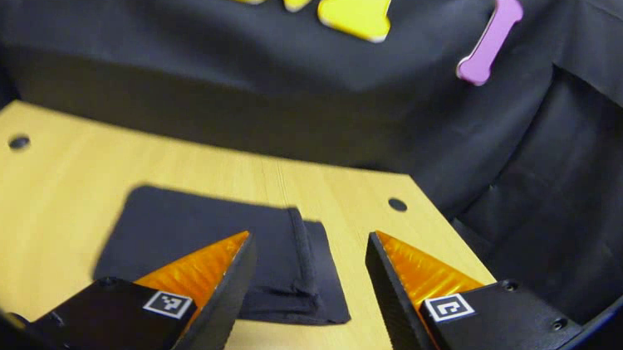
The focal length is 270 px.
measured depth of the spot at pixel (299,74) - 41.5 cm.
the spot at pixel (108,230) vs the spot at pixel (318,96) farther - The spot at pixel (318,96).
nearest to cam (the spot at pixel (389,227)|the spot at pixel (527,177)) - The spot at pixel (389,227).
